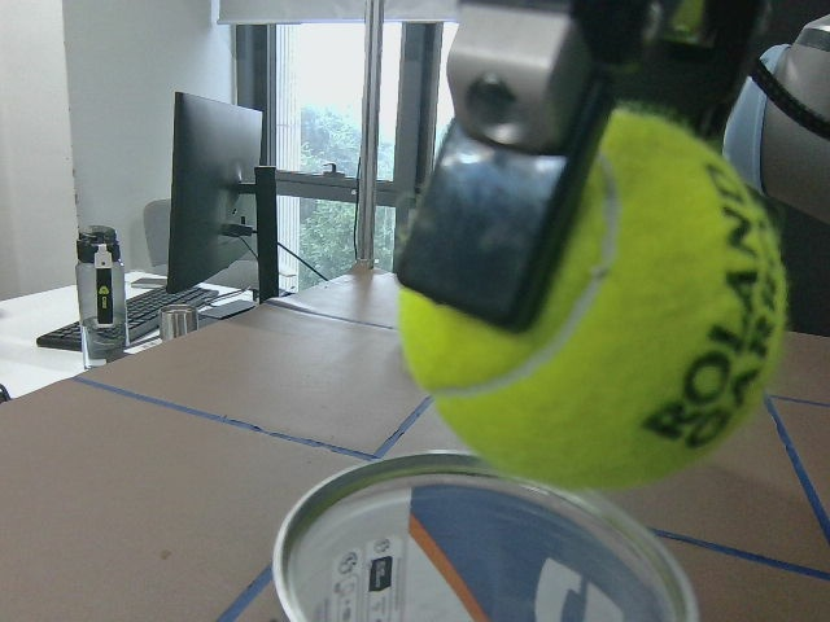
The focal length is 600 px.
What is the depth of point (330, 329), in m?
0.97
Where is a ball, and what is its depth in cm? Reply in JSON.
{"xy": [646, 357], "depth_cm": 9.3}
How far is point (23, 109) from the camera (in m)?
2.09
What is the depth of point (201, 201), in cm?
103.3
